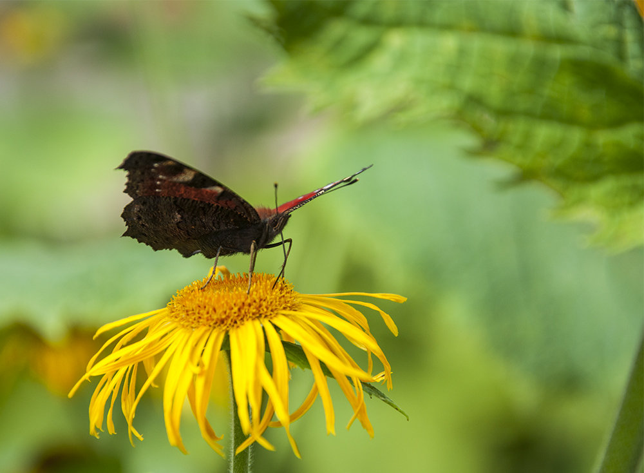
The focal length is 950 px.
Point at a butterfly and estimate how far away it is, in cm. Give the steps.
Location: (201, 211)
Endpoints: (124, 191), (356, 182)
Span in the image = √((356 − 124)² + (191 − 182)²) = 232 px
Physical span ≈ 5.0 cm
Distance = focal length × physical span / span in the image = 950 × 5.0 / 232 = 20.5 cm
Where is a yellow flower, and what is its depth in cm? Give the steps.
Location: (246, 341)
Endpoints: (76, 383), (396, 334)
Span in the image = √((396 − 76)² + (383 − 334)²) = 324 px
Physical span ≈ 6.3 cm
Distance = focal length × physical span / span in the image = 950 × 6.3 / 324 = 18.5 cm
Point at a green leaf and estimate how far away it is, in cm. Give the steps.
Location: (303, 363)
Endpoints: (282, 344), (408, 416)
Span in the image = √((408 − 282)² + (416 − 344)²) = 145 px
Physical span ≈ 2.8 cm
Distance = focal length × physical span / span in the image = 950 × 2.8 / 145 = 18.3 cm
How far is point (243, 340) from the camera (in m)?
0.182
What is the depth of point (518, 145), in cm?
23.6
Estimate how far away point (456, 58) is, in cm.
23.9
